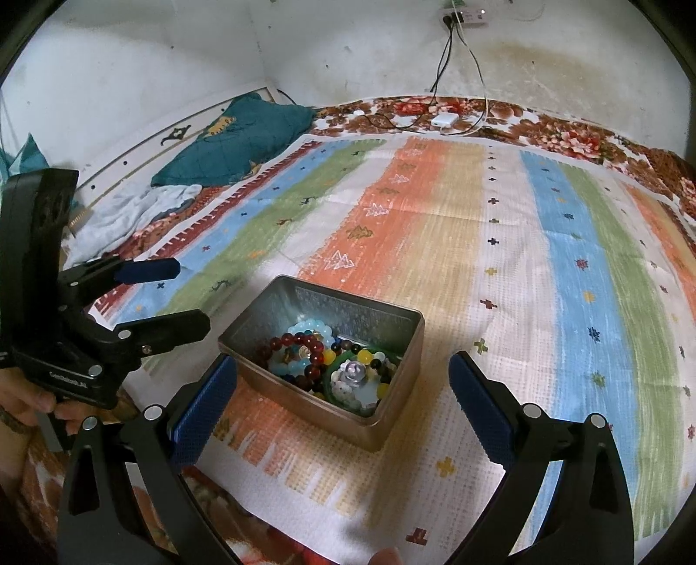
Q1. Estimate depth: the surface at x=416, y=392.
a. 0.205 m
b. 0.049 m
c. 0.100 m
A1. a.

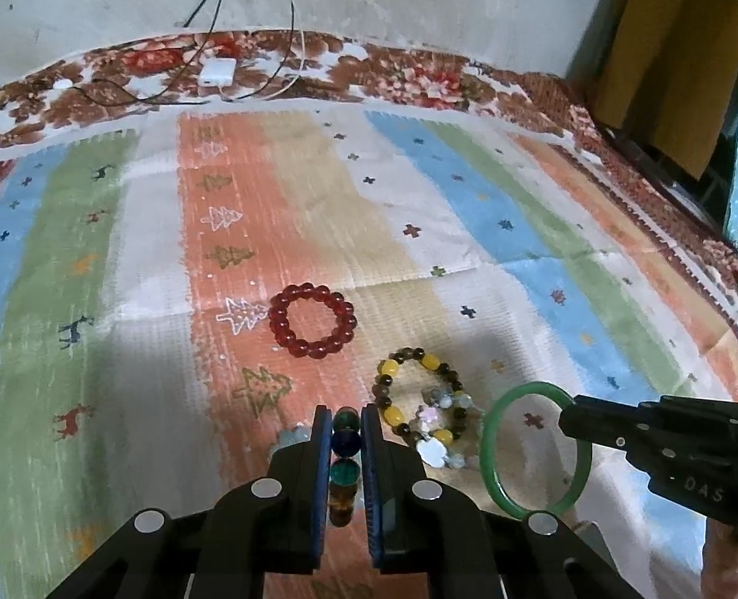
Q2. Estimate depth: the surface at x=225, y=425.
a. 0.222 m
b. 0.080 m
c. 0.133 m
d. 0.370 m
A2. a.

